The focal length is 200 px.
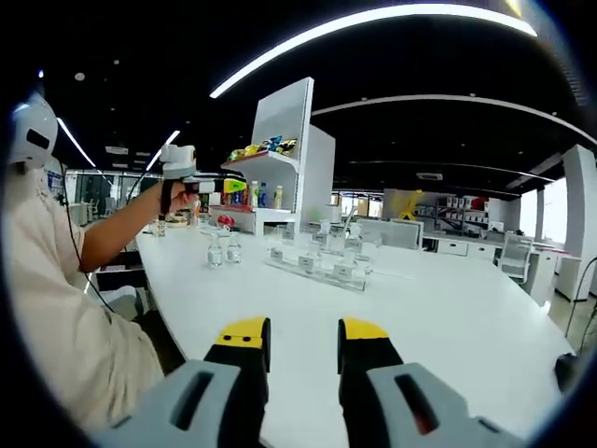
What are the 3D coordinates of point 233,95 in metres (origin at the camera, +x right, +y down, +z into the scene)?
(-1.267, -2.257, 2.736)

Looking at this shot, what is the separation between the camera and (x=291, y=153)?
1.421 meters

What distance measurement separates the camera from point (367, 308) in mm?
352

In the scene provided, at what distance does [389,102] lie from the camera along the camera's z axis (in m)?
2.520

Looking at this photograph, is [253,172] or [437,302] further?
[253,172]

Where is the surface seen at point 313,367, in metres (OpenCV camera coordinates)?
(0.009, 0.169, 0.188)

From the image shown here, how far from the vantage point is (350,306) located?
361mm

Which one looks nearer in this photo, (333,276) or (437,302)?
(437,302)

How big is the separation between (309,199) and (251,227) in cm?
231.1

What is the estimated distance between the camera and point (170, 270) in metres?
0.420

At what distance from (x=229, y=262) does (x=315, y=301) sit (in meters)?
0.325

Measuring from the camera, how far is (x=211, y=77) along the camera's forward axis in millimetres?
2078

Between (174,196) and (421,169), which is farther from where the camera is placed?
(421,169)

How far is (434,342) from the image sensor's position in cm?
21.7

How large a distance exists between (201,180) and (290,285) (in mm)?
309

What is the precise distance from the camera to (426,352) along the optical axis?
0.644 feet

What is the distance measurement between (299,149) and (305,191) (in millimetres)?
1964
